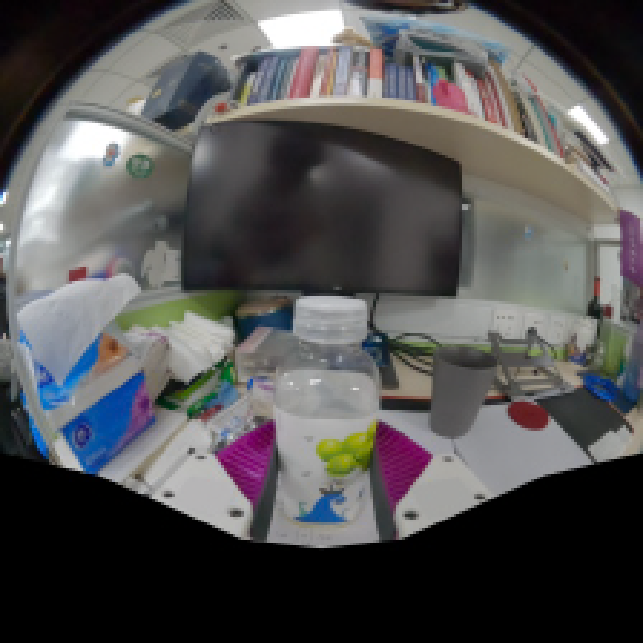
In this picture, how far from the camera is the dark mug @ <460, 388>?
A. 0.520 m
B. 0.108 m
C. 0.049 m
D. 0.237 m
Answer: D.
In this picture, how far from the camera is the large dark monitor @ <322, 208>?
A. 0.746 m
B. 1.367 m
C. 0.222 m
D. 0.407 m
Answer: D.
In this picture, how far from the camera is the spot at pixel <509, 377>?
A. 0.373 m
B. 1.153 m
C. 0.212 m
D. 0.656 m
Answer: A.
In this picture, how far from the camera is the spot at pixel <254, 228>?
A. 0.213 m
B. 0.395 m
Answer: B.
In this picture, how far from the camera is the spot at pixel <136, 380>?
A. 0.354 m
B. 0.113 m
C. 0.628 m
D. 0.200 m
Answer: D.
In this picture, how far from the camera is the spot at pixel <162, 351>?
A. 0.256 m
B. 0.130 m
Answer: A.
